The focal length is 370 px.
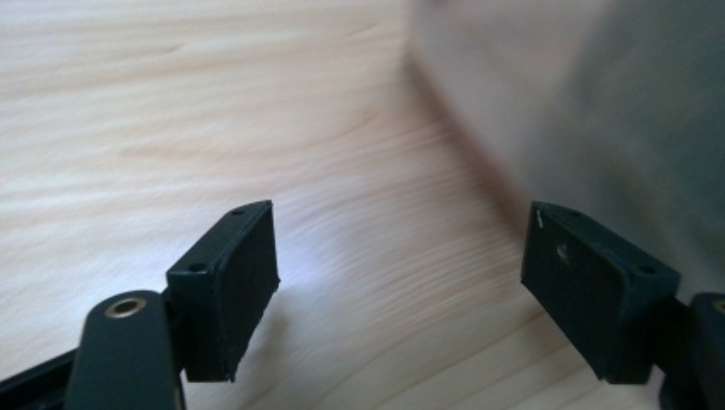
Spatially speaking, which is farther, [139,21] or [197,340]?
[139,21]

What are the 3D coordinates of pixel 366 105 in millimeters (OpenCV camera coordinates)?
(2, -45, 167)

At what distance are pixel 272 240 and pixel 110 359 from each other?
1.86 inches

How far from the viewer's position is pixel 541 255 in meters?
0.093

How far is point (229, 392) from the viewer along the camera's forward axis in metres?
0.102

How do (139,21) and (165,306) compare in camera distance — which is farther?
(139,21)

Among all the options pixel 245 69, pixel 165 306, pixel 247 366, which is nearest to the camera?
pixel 165 306

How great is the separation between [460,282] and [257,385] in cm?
7.2

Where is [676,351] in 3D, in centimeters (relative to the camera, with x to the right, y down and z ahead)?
(5.4, 2.5, 6.4)

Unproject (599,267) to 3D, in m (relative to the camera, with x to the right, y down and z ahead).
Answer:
(0.046, 0.012, 0.072)

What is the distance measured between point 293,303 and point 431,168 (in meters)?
0.077

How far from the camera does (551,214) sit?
3.53 inches

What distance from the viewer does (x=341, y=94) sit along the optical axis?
16.8 cm

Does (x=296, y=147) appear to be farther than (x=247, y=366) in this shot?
Yes

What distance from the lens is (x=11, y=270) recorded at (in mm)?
110

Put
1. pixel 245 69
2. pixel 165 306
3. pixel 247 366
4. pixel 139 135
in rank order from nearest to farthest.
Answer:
pixel 165 306 → pixel 247 366 → pixel 139 135 → pixel 245 69

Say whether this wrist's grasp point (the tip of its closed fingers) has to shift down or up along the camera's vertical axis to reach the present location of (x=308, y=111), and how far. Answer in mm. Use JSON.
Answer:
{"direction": "up", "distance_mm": 48}

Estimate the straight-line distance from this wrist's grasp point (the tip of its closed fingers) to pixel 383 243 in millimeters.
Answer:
20

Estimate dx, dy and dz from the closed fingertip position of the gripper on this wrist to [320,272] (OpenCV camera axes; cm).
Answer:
(-2.4, 1.5, 1.0)

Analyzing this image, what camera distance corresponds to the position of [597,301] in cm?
7.3

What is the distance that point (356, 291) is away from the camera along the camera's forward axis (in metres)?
0.122

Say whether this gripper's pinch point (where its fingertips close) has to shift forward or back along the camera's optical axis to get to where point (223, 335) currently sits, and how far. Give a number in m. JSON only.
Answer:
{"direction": "back", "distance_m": 0.045}

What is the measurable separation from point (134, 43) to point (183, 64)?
0.026 metres

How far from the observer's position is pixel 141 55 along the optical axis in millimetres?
163

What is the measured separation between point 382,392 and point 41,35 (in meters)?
0.202

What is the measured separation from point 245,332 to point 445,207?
91 mm

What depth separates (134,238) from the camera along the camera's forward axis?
12.0 centimetres
